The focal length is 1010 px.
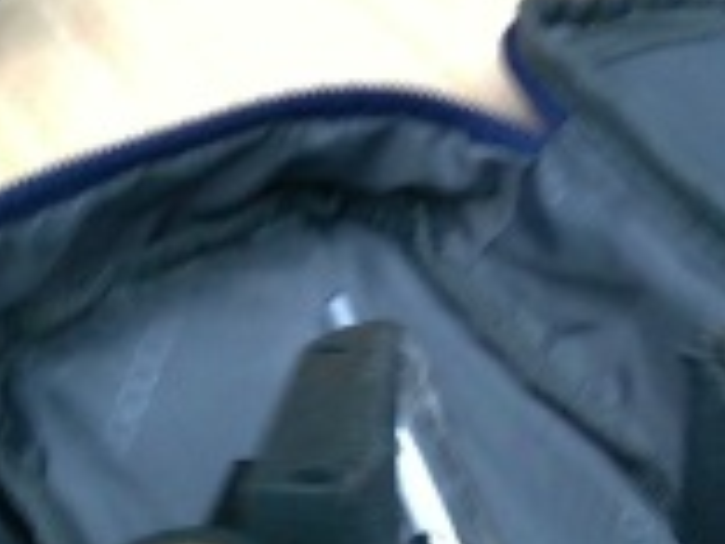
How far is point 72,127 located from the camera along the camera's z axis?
241 mm

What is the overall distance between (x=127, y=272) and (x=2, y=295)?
2.6 cm

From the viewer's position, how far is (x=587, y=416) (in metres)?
0.177

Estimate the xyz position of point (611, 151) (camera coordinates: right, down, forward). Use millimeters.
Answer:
(46, -22, 187)

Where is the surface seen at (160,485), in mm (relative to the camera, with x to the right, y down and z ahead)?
(-34, 36, 172)

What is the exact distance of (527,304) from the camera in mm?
195

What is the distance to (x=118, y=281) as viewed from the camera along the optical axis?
0.196 metres

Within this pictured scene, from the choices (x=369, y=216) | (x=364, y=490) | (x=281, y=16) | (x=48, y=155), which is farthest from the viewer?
(x=281, y=16)

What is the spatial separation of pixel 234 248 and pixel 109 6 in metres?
0.094

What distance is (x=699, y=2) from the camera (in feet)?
0.781

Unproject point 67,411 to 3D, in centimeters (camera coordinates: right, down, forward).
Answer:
(-5.1, 2.5, 18.0)

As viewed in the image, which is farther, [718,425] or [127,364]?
[127,364]

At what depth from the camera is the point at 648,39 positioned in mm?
218

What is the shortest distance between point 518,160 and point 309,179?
0.134 feet

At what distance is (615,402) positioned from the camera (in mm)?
179

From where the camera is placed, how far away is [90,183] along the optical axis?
0.172 m

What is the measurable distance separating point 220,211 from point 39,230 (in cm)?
4.0

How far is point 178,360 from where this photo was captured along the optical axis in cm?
18.8

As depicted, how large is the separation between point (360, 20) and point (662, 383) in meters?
0.130

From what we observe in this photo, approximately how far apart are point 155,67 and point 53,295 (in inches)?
3.30

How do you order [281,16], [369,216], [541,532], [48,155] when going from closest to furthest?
[541,532]
[369,216]
[48,155]
[281,16]

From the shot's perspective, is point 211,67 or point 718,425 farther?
point 211,67

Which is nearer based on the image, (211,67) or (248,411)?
(248,411)
